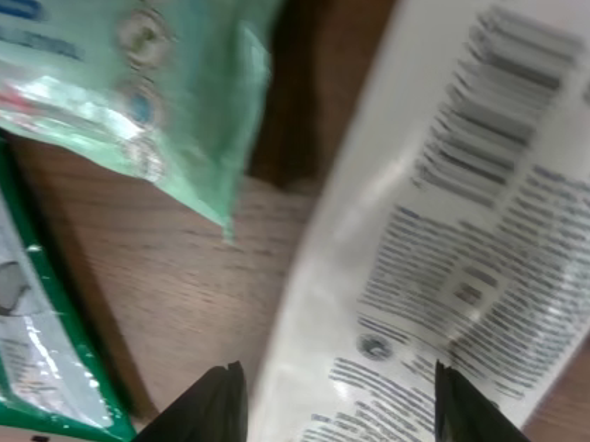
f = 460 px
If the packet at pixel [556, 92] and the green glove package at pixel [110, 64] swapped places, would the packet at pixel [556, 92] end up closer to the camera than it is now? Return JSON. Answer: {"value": "no"}
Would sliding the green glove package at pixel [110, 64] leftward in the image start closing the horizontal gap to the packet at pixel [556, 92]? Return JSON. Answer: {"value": "no"}
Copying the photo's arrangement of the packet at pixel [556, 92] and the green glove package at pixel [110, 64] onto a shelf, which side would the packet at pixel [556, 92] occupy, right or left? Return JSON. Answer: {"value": "right"}
